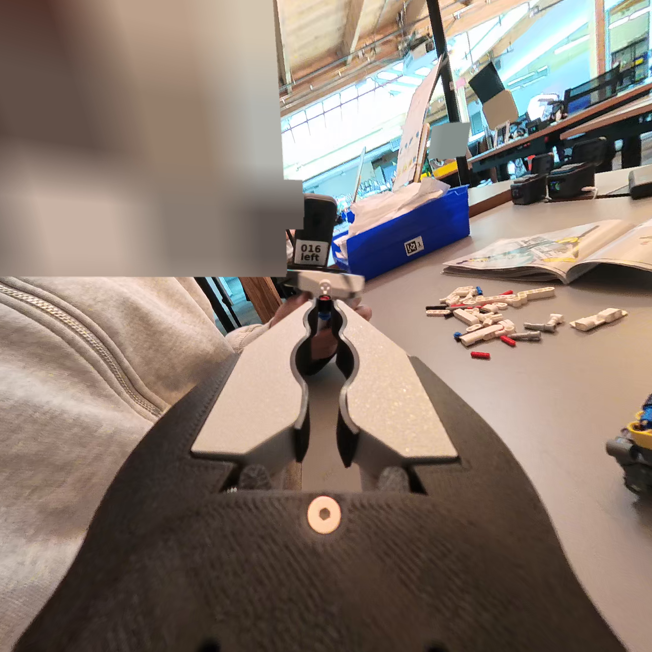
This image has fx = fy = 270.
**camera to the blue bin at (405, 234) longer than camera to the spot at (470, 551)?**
yes

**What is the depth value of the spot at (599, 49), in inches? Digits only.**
177

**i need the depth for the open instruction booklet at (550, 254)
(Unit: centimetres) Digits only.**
33

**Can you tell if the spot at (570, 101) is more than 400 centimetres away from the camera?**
no

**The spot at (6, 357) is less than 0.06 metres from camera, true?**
no

